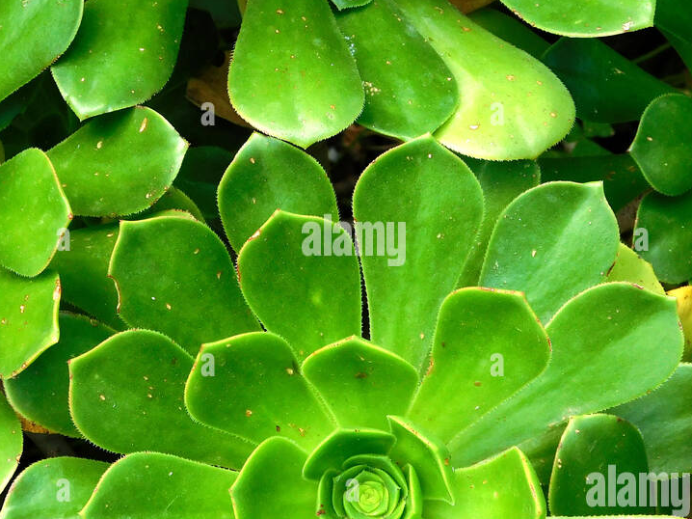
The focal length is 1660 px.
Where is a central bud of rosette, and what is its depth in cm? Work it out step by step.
Pixel: (370, 500)
Endpoints: (319, 502), (421, 499)
Apparent size = sqrt((421 - 319)**2 + (502 - 499)**2) = 102 px
Physical size ~ 3.4 cm
Depth = focal length * physical size / apparent size = 1660 * 3.4 / 102 = 55.3 cm
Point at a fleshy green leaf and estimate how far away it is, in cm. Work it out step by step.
Pixel: (414, 240)
Endpoints: (402, 356), (427, 138)
Apparent size = sqrt((427 - 402)**2 + (356 - 138)**2) = 219 px
Physical size ~ 7.5 cm
Depth = focal length * physical size / apparent size = 1660 * 7.5 / 219 = 56.8 cm
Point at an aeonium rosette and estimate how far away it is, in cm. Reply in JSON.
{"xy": [354, 456], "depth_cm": 55.4}
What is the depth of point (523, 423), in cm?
56.8
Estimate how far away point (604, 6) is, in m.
0.584
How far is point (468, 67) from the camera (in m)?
0.598
